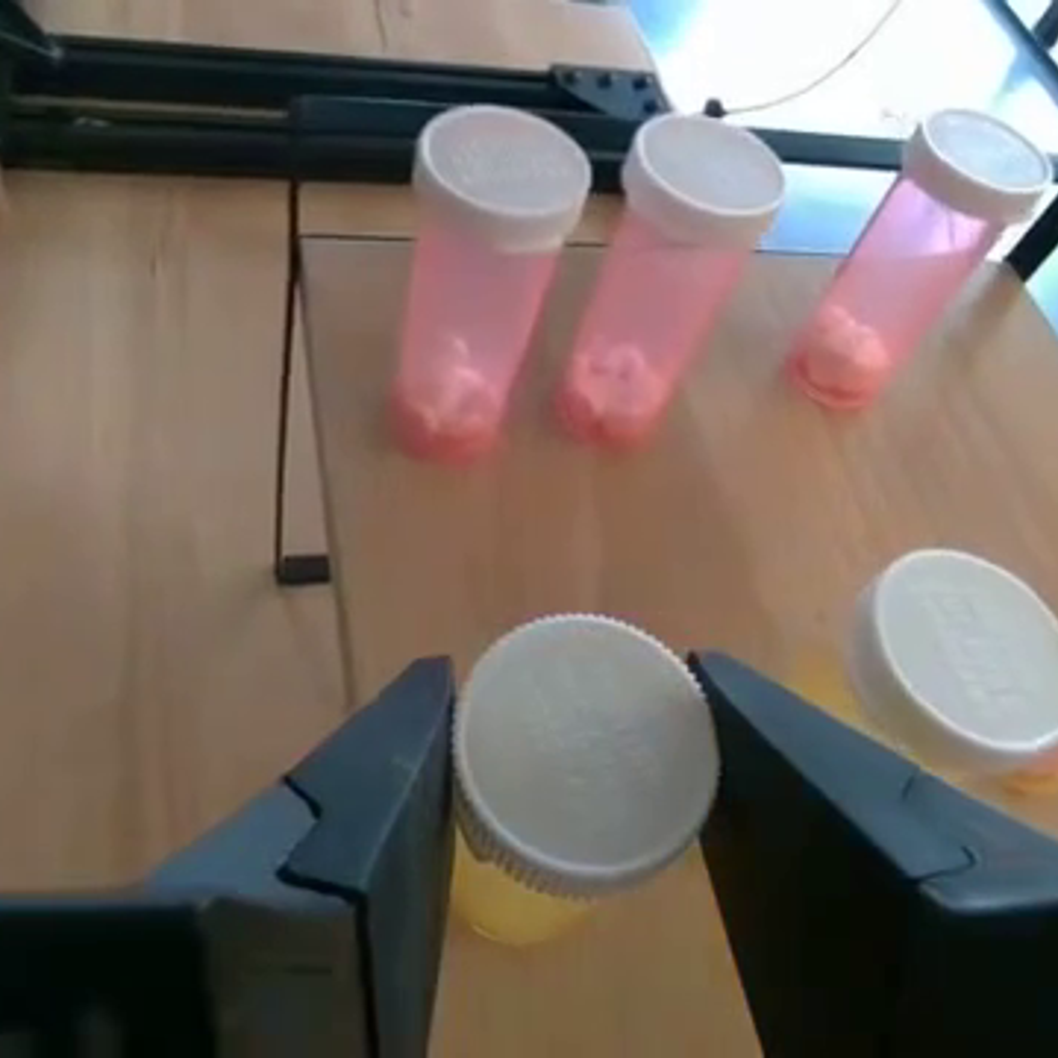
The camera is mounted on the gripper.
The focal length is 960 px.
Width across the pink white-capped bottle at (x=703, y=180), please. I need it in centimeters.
2.2 centimetres

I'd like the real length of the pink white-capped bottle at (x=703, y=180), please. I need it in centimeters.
6.6 centimetres

